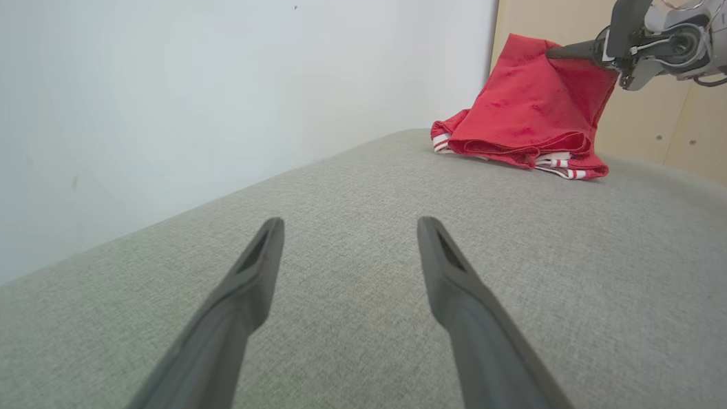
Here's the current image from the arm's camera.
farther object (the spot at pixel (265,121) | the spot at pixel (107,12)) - the spot at pixel (265,121)
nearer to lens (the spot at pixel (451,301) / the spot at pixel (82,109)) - the spot at pixel (451,301)
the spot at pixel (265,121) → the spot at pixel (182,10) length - 18.6cm
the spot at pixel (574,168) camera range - 35.4cm
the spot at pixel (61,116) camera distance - 33.3cm
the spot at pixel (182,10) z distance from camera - 40.1cm
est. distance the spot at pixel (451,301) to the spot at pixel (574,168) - 34.4cm
